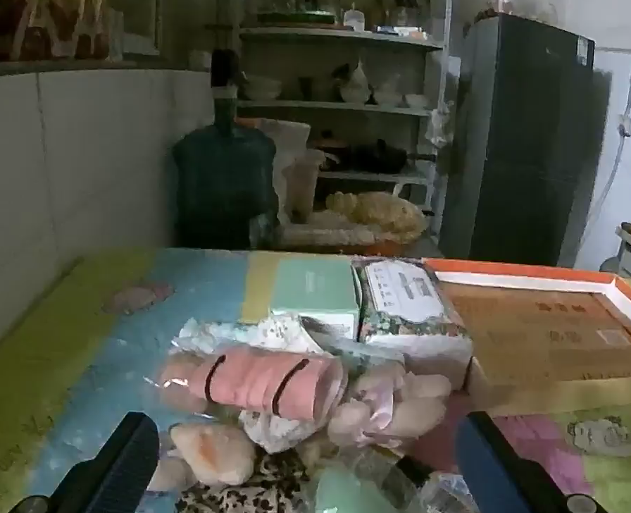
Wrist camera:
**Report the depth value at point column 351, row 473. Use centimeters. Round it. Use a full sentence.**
The range from the camera to point column 351, row 473 is 20 cm.

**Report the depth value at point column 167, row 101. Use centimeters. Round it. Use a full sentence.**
The range from the camera to point column 167, row 101 is 97 cm.

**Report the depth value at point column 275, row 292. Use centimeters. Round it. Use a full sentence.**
The range from the camera to point column 275, row 292 is 33 cm.

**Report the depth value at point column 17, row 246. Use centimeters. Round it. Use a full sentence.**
The range from the camera to point column 17, row 246 is 39 cm.

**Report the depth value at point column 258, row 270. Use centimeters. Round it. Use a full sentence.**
The range from the camera to point column 258, row 270 is 51 cm.

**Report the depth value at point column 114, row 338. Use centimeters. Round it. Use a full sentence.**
The range from the camera to point column 114, row 338 is 37 cm.

